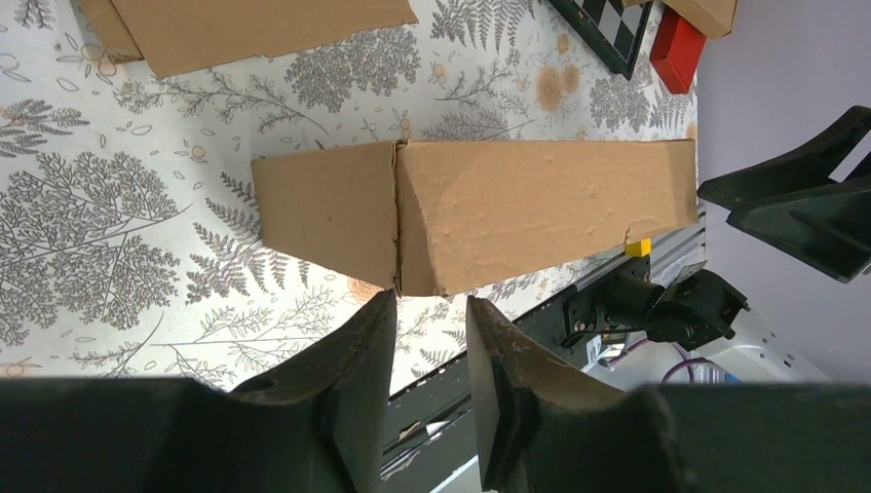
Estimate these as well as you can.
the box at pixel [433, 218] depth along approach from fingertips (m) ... 0.028
